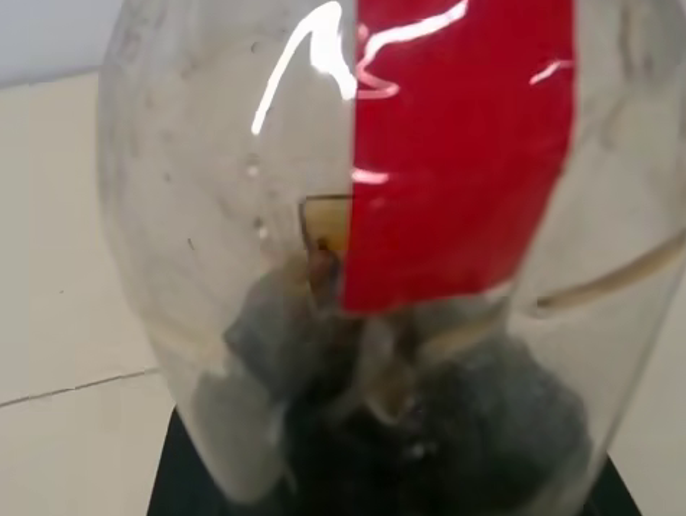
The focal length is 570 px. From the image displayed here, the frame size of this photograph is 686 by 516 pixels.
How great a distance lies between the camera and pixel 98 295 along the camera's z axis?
0.23 m

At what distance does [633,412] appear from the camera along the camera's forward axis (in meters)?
0.17

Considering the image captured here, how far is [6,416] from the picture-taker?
190 millimetres

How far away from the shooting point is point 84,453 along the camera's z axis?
0.577 feet

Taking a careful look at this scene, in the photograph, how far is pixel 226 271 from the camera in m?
0.20

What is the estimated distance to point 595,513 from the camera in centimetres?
6.7

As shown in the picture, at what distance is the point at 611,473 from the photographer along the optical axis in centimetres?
7.2

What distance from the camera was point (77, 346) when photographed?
21.5 cm
